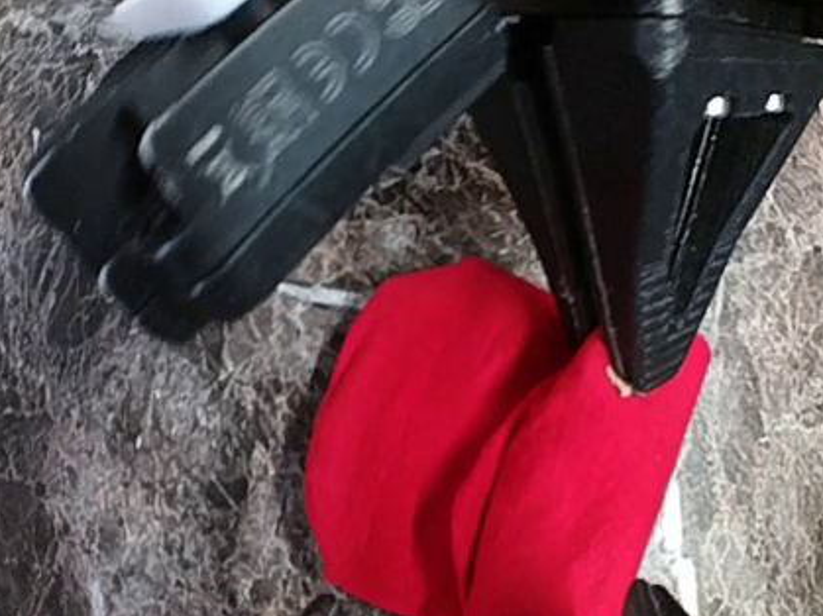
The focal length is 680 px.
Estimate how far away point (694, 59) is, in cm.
8.6
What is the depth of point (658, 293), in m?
0.12
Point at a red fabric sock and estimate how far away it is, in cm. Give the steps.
Position in the image: (486, 477)
Edge pixels: (326, 402), (657, 514)
Apparent size = √((657 - 326)² + (514 - 402)²) = 349 px
True size ≈ 7.1 cm
Depth = focal length · true size / apparent size = 680 · 7.1 / 349 = 13.8 cm
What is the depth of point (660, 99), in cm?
8.8
